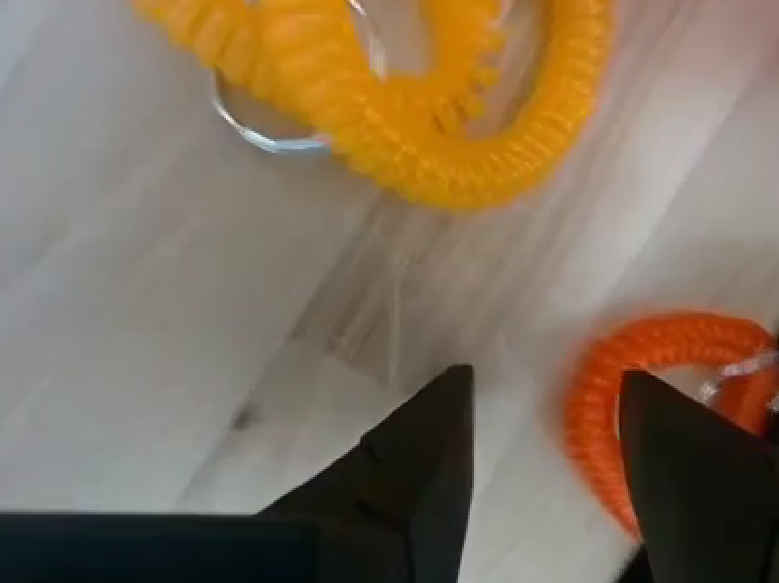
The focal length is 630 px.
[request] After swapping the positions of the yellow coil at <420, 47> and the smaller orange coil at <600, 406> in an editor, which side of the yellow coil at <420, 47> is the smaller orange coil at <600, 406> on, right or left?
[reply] left
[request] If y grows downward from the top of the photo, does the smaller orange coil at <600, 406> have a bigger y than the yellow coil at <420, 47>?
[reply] yes
